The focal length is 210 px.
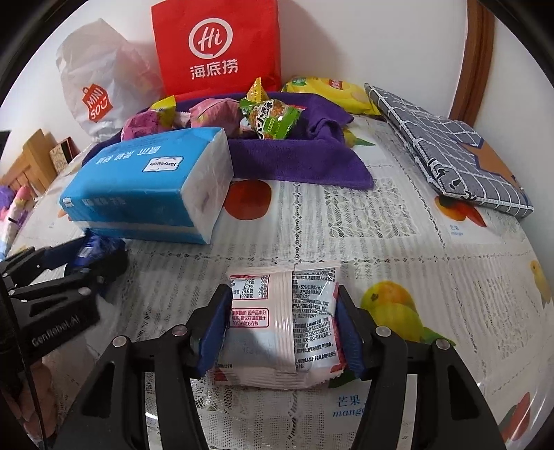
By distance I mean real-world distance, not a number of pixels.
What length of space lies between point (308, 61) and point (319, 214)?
15.54 inches

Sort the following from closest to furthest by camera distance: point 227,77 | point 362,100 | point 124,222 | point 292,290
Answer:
1. point 292,290
2. point 124,222
3. point 227,77
4. point 362,100

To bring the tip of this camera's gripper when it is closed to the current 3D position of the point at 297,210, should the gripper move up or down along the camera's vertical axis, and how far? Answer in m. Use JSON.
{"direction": "up", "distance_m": 0.057}

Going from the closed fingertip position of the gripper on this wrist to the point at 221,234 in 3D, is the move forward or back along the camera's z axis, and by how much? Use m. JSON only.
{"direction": "forward", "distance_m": 0.025}

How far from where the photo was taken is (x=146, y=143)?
0.445ft

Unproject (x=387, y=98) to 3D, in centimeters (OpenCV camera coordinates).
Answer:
(17.2, -22.3, 26.2)

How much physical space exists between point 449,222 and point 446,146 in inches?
6.68

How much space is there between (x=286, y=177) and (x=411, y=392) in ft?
0.626

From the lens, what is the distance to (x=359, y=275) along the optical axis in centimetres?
13.0

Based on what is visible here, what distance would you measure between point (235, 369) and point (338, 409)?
54 mm

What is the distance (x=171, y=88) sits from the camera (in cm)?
30.2

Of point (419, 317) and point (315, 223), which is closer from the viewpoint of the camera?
point (419, 317)

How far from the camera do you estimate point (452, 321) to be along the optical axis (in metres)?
0.102

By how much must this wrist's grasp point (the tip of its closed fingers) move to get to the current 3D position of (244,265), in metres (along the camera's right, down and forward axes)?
(-0.026, -0.017, 0.009)

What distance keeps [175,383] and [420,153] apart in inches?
11.16

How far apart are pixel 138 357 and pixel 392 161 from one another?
27.9 centimetres

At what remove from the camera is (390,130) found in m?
0.288

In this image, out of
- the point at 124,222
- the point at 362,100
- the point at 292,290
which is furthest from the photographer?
the point at 362,100

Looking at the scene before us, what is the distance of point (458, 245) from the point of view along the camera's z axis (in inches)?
5.51

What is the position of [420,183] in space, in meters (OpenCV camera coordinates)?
(0.150, -0.056, 0.191)

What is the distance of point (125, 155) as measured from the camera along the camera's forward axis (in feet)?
0.419

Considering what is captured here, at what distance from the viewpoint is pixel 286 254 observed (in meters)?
0.143

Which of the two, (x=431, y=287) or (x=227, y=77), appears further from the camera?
(x=227, y=77)

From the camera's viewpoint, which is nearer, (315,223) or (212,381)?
(212,381)

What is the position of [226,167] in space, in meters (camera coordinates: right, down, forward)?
(-0.047, -0.059, 0.171)

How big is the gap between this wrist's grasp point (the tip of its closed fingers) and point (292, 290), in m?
0.029

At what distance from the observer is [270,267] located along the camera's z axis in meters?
0.127
